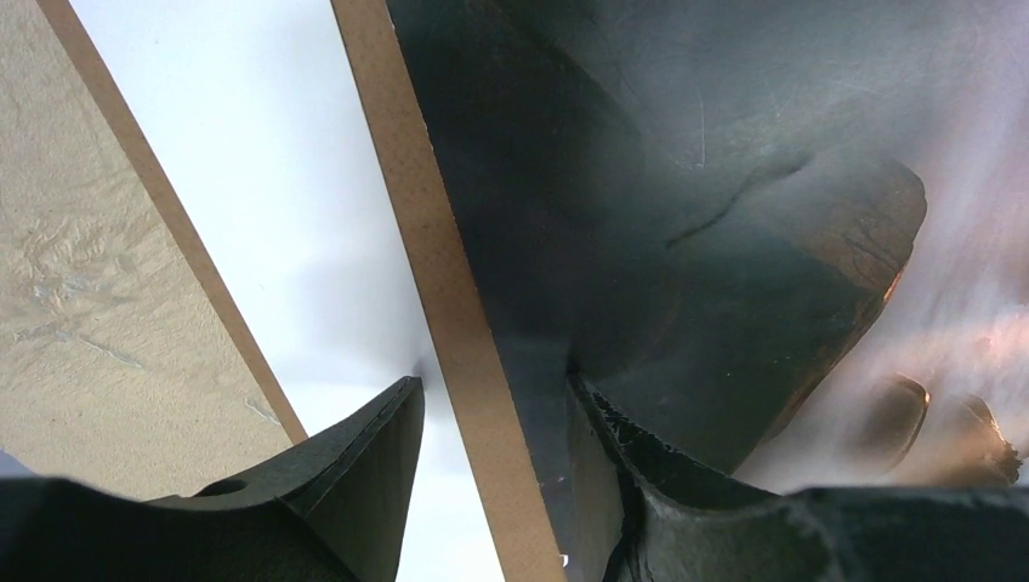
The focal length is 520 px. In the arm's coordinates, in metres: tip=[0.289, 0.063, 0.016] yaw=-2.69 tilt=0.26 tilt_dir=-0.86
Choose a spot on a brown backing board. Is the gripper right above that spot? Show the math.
Brown backing board: pixel (462, 338)
Going straight down, the gripper lands at: (496, 376)
Gap right in the image ≈ -0.009 m
Gap up in the image ≈ 0.013 m
Image right, in the arm's axes = (cos(yaw), sin(yaw)) = (cos(-2.69), sin(-2.69)) = (-0.900, -0.436)
Image up, in the arm's axes = (-sin(yaw), cos(yaw)) = (0.436, -0.900)
Move = gap right · image right + gap up · image up = -0.009 · (-0.900, -0.436) + 0.013 · (0.436, -0.900) = (0.014, -0.008) m
Goal = tip + move = (0.289, 0.063) + (0.014, -0.008) = (0.303, 0.055) m
Distance to move = √(0.014² + (-0.008)²) = 0.016 m
Lined up (within 0.02 m)? 0.016 < 0.02, so yes
